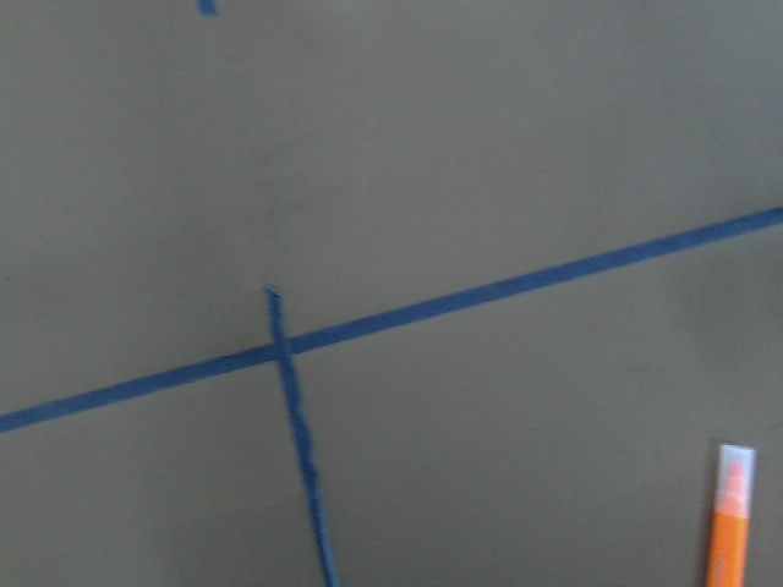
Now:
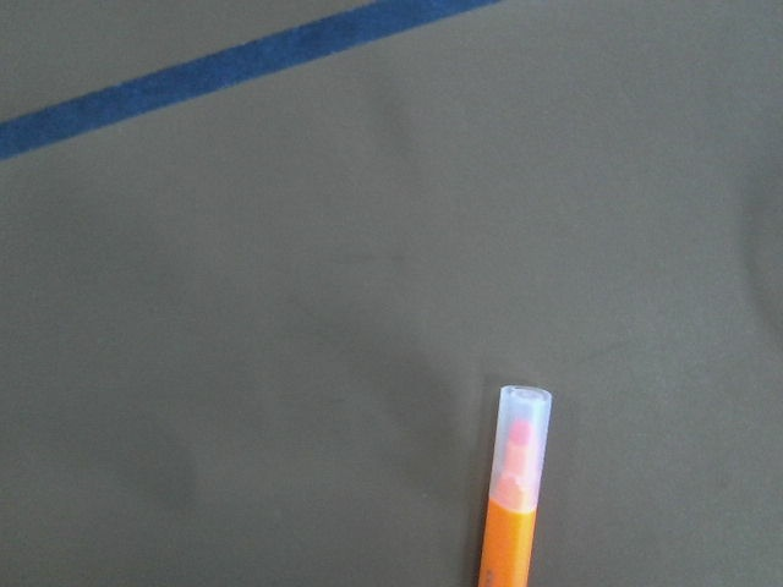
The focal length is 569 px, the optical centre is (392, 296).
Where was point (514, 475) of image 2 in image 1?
[734, 494]
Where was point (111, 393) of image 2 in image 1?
[497, 436]
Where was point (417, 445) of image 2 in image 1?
[672, 476]
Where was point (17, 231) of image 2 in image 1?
[455, 343]
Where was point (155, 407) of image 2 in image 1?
[521, 446]
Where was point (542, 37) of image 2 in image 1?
[736, 255]
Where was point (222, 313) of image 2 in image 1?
[563, 393]
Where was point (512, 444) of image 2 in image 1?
[732, 476]
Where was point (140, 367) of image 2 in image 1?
[514, 422]
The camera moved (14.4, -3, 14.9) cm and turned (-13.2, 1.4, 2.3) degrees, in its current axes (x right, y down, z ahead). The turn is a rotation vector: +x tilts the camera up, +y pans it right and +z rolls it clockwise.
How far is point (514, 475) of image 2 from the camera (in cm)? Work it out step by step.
Same point in image 1: (734, 494)
Lens distortion: small
Without the rotation = (734, 494) rotated by (13.2, -1.4, -2.3) degrees = (704, 342)
Shift in x = 704 - 514 = 190 px
Pixels from centre = 704 - 392 = 312 px
Depth = (focal length * move right - pixels from centre * move ahead) / shift = (569 * 14.4 - 312 * 14.9) / 190 = (8193.6 - 4648.8) / 190 = 3544.8 / 190 = 18.7 cm
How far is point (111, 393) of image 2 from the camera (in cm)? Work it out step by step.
Same point in image 1: (497, 436)
Lens distortion: small
Without the rotation = (497, 436) rotated by (13.2, -1.4, -2.3) degrees = (483, 298)
Shift in x = 483 - 111 = 372 px
Pixels from centre = 483 - 392 = 91 px
Depth = (focal length * move right - pixels from centre * move ahead) / shift = (569 * 14.4 - 91 * 14.9) / 372 = (8193.6 - 1355.9) / 372 = 6837.7 / 372 = 18.4 cm
